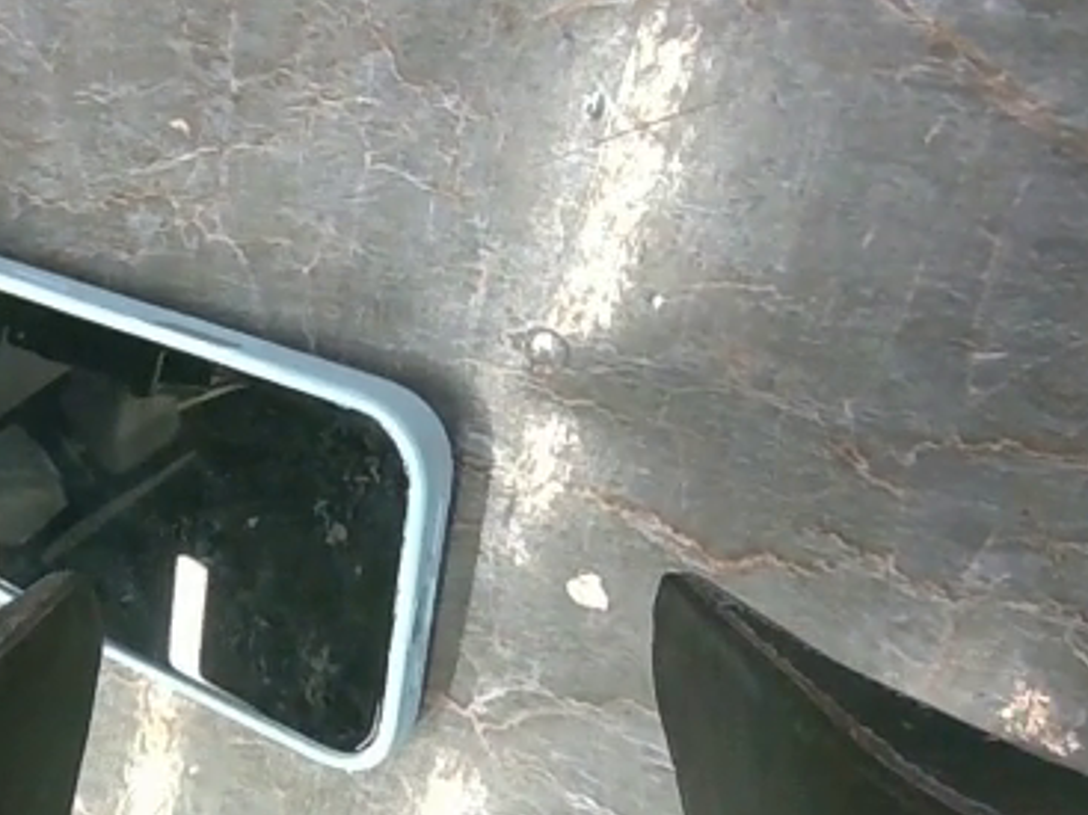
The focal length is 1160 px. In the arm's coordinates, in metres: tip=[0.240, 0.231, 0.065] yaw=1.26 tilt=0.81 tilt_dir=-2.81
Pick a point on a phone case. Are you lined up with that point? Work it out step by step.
Phone case: pixel (413, 428)
Where the gripper would land if lowered straight down: (551, 493)
Offset right in the picture ≈ -0.020 m
Offset up in the picture ≈ 0.010 m
Picture right, in the arm's axes = (cos(yaw), sin(yaw)) = (cos(1.26), sin(1.26)) = (0.306, 0.952)
Picture up, in the arm's axes = (-sin(yaw), cos(yaw)) = (-0.952, 0.306)
Move = offset right × picture right + offset up × picture up = -0.020 × (0.306, 0.952) + 0.010 × (-0.952, 0.306) = (-0.016, -0.016) m
Goal = tip + move = (0.240, 0.231) + (-0.016, -0.016) = (0.224, 0.215) m
Distance to move = √((-0.016)² + (-0.016)²) = 0.023 m
Lined up (within 0.02 m)? 0.023 ≥ 0.02, so no
